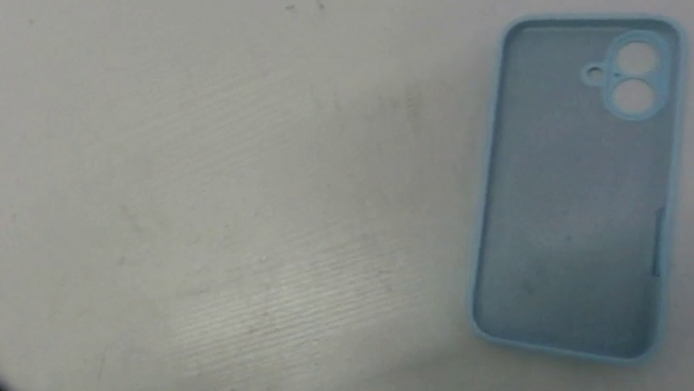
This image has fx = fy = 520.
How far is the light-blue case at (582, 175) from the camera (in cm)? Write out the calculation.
Physical size ~ 13.8 cm
Edges: (562, 353), (600, 17)
Apparent size = sqrt((600 - 562)**2 + (353 - 17)**2) = 338 px
Depth = focal length * physical size / apparent size = 520 * 13.8 / 338 = 21.2 cm
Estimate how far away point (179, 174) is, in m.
0.271
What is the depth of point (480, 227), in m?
0.223
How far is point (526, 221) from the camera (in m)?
0.219
